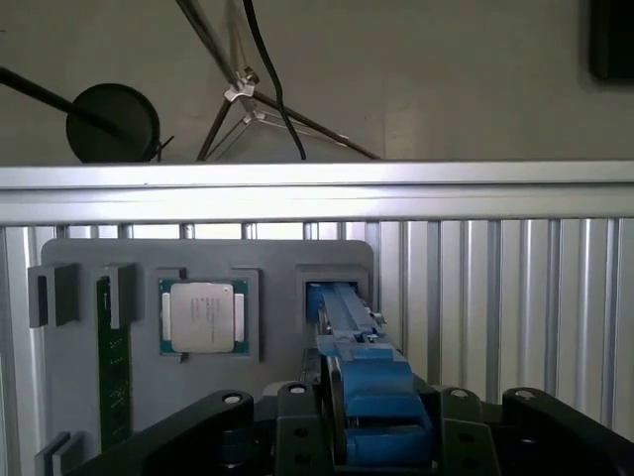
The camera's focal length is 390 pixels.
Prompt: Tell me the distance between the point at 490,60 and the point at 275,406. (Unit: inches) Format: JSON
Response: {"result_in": 48.4}

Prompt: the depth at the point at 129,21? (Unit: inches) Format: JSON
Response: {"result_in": 41.4}

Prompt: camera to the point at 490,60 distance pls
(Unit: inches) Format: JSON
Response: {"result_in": 42.9}

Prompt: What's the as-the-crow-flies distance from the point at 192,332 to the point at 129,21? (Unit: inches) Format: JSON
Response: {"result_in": 44.6}

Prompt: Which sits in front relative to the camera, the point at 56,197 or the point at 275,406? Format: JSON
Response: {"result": "point at 275,406"}

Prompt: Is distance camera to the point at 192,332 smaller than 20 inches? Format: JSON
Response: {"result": true}

